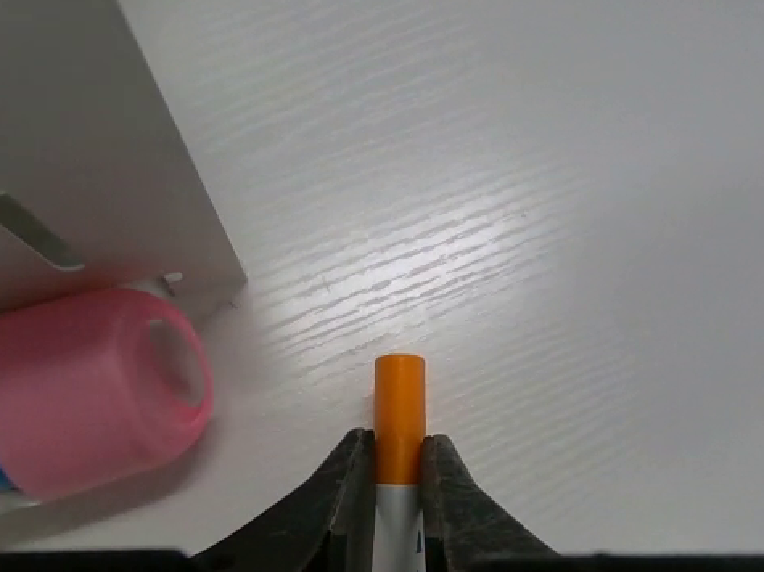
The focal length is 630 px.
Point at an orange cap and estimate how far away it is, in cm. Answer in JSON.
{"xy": [399, 384], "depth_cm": 14.6}
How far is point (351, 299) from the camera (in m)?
0.17
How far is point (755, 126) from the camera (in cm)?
19.9
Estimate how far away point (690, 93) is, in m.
0.20
